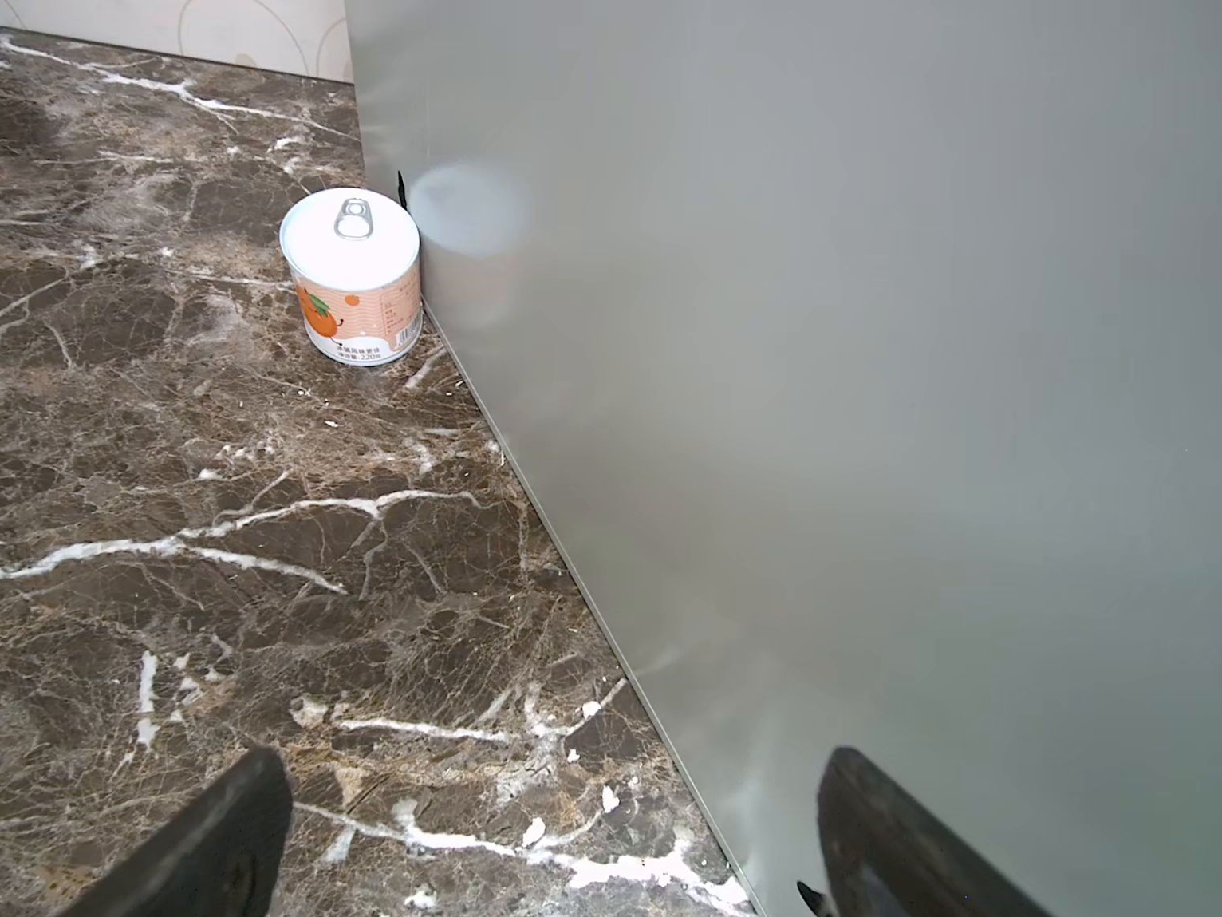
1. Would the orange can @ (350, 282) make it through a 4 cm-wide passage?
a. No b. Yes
a. No
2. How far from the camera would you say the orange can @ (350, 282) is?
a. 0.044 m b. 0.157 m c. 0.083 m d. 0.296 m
d. 0.296 m
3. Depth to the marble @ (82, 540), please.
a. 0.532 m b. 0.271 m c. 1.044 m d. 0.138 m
b. 0.271 m
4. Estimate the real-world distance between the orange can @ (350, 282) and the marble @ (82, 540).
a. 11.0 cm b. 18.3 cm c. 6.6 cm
b. 18.3 cm
